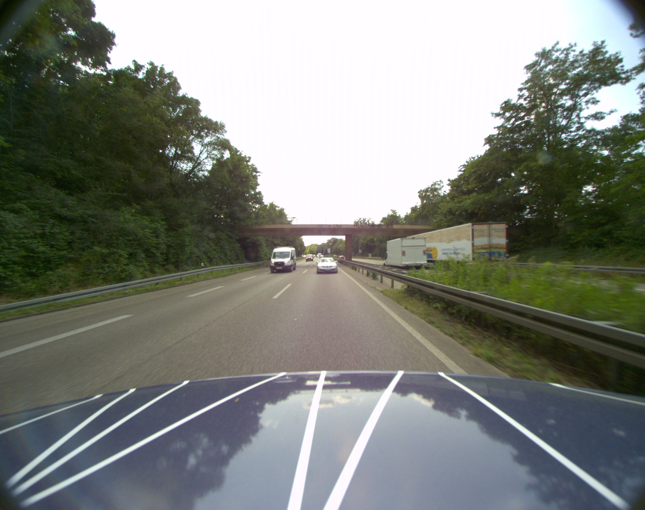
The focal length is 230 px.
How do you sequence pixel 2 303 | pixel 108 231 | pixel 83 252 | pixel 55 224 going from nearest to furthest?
pixel 2 303
pixel 55 224
pixel 83 252
pixel 108 231

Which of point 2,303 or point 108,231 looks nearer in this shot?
point 2,303

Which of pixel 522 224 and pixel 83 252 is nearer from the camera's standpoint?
pixel 83 252

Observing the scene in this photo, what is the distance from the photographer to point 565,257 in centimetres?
1927

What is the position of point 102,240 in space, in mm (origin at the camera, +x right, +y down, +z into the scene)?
(-11712, -760, 12245)

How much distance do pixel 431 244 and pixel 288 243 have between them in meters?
61.4

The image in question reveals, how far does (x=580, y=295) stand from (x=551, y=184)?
28.7 meters

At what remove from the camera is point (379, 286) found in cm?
1161

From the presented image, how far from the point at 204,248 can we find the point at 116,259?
977 cm

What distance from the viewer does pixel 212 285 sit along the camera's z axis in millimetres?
13838

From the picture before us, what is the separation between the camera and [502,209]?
926 inches

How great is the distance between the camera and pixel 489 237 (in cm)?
1504

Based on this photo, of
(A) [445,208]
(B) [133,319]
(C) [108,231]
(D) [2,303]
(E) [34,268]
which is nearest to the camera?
(B) [133,319]

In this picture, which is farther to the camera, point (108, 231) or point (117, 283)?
point (108, 231)

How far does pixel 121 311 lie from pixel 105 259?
22.9ft

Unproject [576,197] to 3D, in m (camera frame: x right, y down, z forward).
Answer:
(20.98, -4.70, 18.79)

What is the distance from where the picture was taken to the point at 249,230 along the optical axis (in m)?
34.7

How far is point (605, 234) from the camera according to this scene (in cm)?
1707

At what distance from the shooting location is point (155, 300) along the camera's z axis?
31.0 ft

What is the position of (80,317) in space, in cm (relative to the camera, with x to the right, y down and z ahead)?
(-735, 190, 696)

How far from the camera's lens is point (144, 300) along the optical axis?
9.41 metres

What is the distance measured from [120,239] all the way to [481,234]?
2242 centimetres

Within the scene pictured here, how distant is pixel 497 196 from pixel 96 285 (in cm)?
3740
